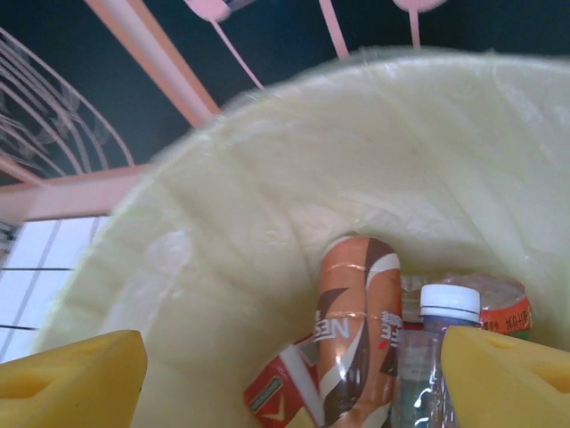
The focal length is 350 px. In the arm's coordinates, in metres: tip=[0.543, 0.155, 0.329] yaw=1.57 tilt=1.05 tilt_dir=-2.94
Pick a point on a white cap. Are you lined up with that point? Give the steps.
White cap: pixel (458, 302)
Going straight down, the gripper lands at: (370, 393)
Gap right in the image: about 0.057 m
Gap up in the image: about 0.042 m
Image right, in the arm's axes = (cos(yaw), sin(yaw)) = (cos(1.57), sin(1.57)) = (0.001, 1.000)
Image up, in the arm's axes = (-sin(yaw), cos(yaw)) = (-1.000, 0.001)
Move = gap right * image right + gap up * image up = 0.057 * (0.001, 1.000) + 0.042 * (-1.000, 0.001) = (-0.042, 0.057) m
New position = tip + move = (0.543, 0.155) + (-0.042, 0.057) = (0.501, 0.212) m
Length of the move = sqrt((-0.042)^2 + 0.057^2) = 0.071 m
Lined up (within 0.02 m)? 0.071 >= 0.02, so no
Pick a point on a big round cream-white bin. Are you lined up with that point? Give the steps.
Big round cream-white bin: pixel (436, 153)
Going straight down, the gripper lands at: (370, 393)
Gap right in the image: about 0.058 m
Gap up in the image: about 0.097 m
Image right, in the arm's axes = (cos(yaw), sin(yaw)) = (cos(1.57), sin(1.57)) = (0.001, 1.000)
Image up, in the arm's axes = (-sin(yaw), cos(yaw)) = (-1.000, 0.001)
Move = gap right * image right + gap up * image up = 0.058 * (0.001, 1.000) + 0.097 * (-1.000, 0.001) = (-0.097, 0.058) m
New position = tip + move = (0.543, 0.155) + (-0.097, 0.058) = (0.446, 0.213) m
Length of the move = sqrt((-0.097)^2 + 0.058^2) = 0.113 m
Lined up (within 0.02 m)? 0.113 >= 0.02, so no
